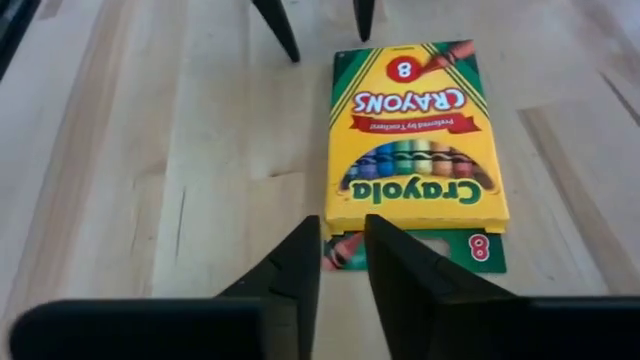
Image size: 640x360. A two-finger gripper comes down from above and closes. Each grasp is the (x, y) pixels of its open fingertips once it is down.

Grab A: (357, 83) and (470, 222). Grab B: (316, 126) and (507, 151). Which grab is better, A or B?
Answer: B

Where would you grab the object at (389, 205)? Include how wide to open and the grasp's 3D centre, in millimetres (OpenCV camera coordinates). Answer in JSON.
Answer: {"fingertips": [[310, 146], [510, 139]], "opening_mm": 90, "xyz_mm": [40, -17, 151]}

